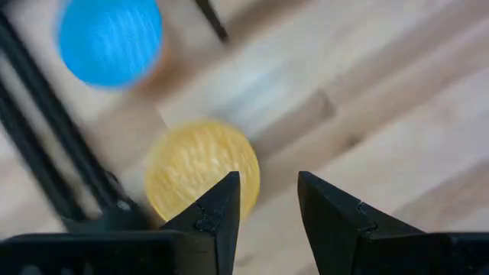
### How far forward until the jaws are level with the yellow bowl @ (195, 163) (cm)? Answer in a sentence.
Along where the gripper points, the separation between its tips and the yellow bowl @ (195, 163) is 17.2 cm.

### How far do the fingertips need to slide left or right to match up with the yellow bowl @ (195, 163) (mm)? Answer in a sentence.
The lateral move that lines the hand up with the yellow bowl @ (195, 163) is 73 mm to the left.

